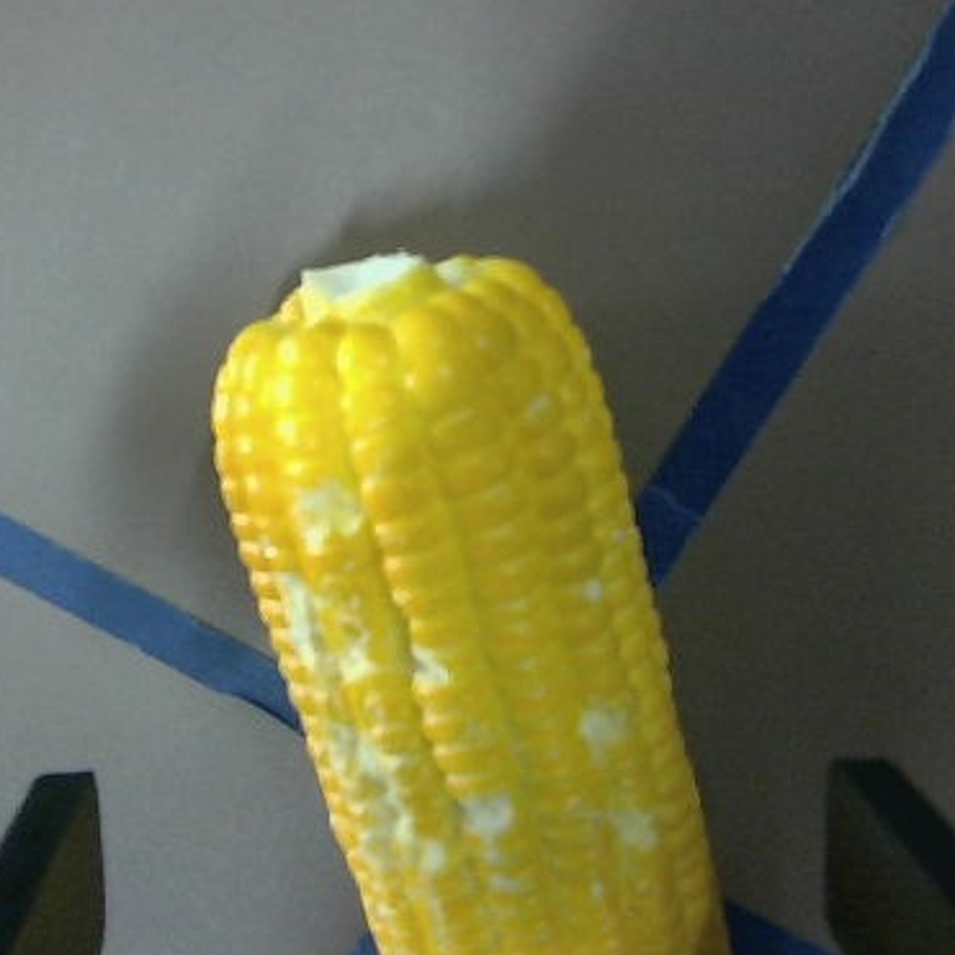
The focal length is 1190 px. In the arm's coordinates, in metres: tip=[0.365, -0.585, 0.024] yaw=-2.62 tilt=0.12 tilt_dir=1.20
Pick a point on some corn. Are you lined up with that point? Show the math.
Corn: at (426, 495)
Going straight down, the gripper lands at: (454, 793)
Error right in the image ≈ -0.002 m
Error up in the image ≈ 0.049 m
Image right, in the arm's axes = (cos(yaw), sin(yaw)) = (cos(-2.62), sin(-2.62)) = (-0.867, -0.498)
Image up, in the arm's axes = (-sin(yaw), cos(yaw)) = (0.498, -0.867)
Move = error right × image right + error up × image up = -0.002 × (-0.867, -0.498) + 0.049 × (0.498, -0.867) = (0.026, -0.041) m
Target = tip + move = (0.365, -0.585) + (0.026, -0.041) = (0.391, -0.626) m
Length of the move = √(0.026² + (-0.041)²) = 0.049 m
Lined up (within 0.02 m)? 0.049 ≥ 0.02, so no
